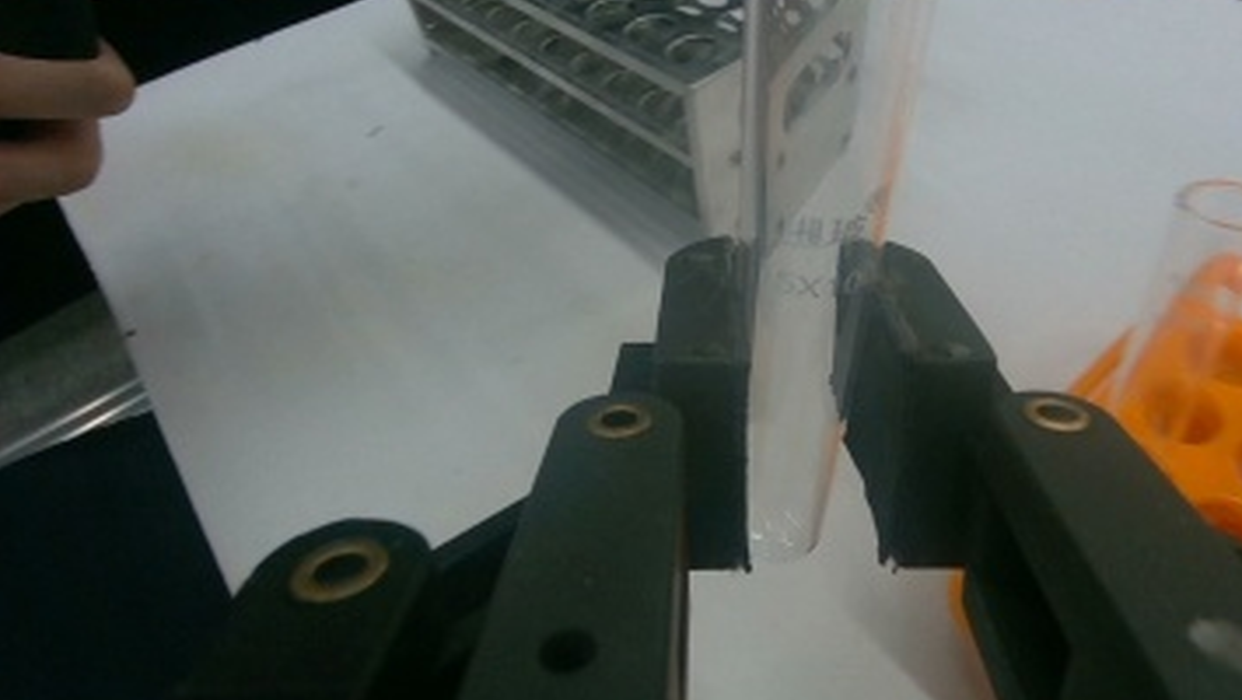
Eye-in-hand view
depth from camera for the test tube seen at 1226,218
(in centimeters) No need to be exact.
about 13 cm
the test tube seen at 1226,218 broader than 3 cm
no
